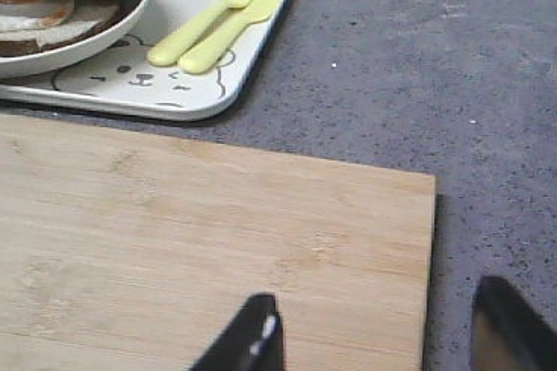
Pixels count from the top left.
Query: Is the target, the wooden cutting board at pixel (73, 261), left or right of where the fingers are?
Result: Left
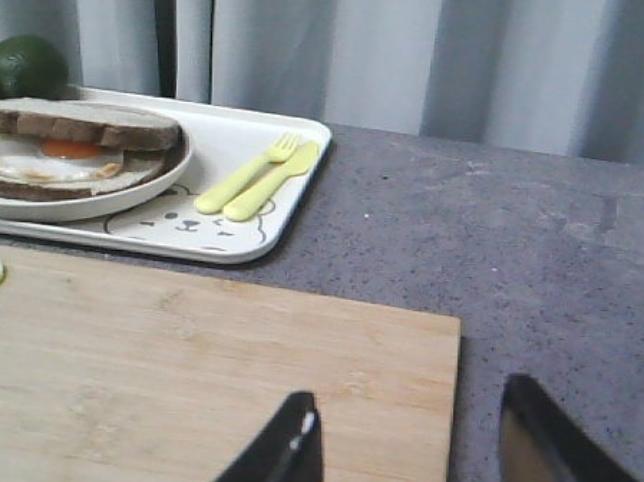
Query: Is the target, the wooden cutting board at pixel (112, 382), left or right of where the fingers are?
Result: Left
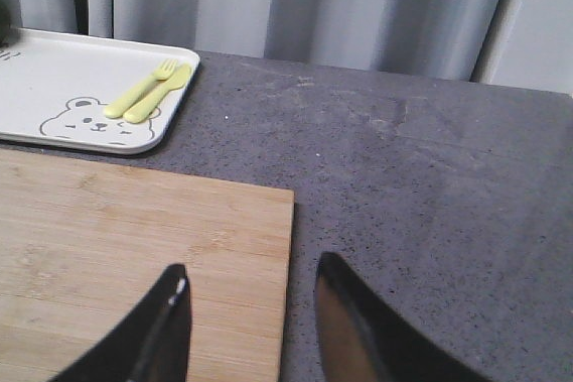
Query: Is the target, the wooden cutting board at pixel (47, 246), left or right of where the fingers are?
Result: Left
